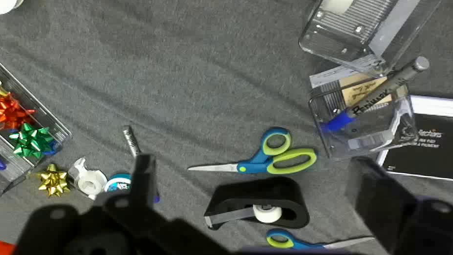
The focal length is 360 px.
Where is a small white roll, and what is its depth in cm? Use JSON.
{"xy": [267, 212], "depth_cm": 55.9}
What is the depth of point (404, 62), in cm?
44.9
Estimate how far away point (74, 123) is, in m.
0.619
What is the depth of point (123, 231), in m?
0.106
